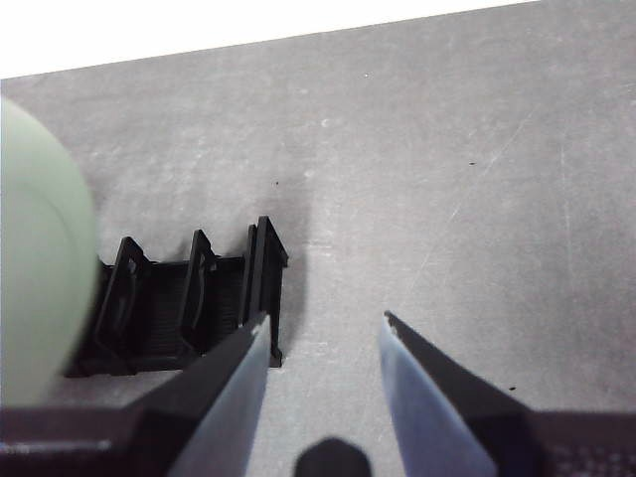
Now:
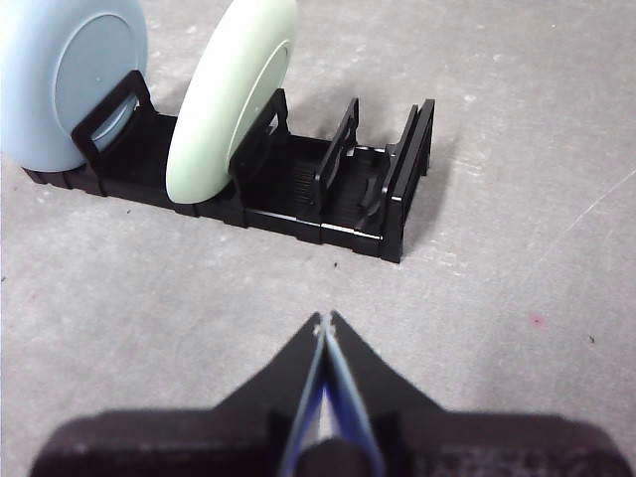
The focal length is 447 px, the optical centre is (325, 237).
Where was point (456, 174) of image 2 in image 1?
[312, 258]
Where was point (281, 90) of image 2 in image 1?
[127, 239]
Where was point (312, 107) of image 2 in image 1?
[170, 219]
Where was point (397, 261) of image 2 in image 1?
[279, 365]
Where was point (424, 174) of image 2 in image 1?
[286, 265]
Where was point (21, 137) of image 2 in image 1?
out of view
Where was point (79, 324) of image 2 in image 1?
out of view
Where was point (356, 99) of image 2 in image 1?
[198, 232]
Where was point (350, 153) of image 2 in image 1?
[213, 268]
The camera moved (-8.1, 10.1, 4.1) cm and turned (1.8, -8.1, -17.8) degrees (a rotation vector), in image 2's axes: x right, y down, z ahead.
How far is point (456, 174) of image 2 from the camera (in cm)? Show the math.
Same point in image 1: (312, 258)
Lens distortion: small
Without the rotation = (312, 258) rotated by (-1.8, 8.1, 17.8) degrees = (366, 277)
Parallax in y = 277 - 174 = 103 px
Pixels from centre = 277 - 237 = 40 px
Depth = (focal length · move down - pixels from centre · move ahead) / parallax = (447 · 10.1 - 40 · 4.1) / 103 = (4514.7 - 164) / 103 = 4350.7 / 103 = 42.2 cm
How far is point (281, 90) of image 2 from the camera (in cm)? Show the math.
Same point in image 1: (127, 239)
Lens distortion: small
Without the rotation = (127, 239) rotated by (-1.8, 8.1, 17.8) degrees = (204, 204)
Parallax in y = 204 - 90 = 114 px
Pixels from centre = 204 - 237 = -33 px
Depth = (focal length · move down - pixels from centre · move ahead) / parallax = (447 · 10.1 - (-33) · 4.1) / 114 = (4514.7 - (-135.3)) / 114 = 4650 / 114 = 40.8 cm
